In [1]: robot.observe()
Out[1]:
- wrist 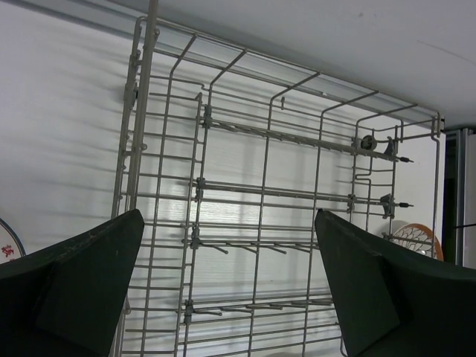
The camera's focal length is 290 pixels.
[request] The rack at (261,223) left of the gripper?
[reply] no
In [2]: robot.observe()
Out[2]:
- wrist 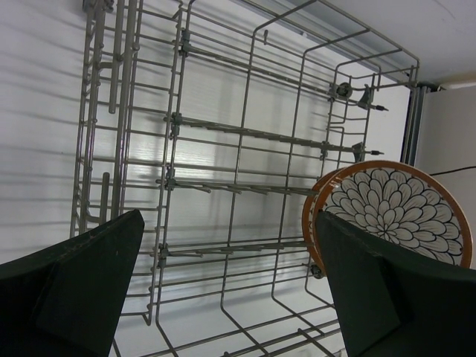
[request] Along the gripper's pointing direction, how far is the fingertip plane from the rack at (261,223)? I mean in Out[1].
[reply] Along where the gripper points, the separation between its tips and the rack at (261,223) is 18.7 centimeters.
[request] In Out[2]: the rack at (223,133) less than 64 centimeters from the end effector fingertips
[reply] yes
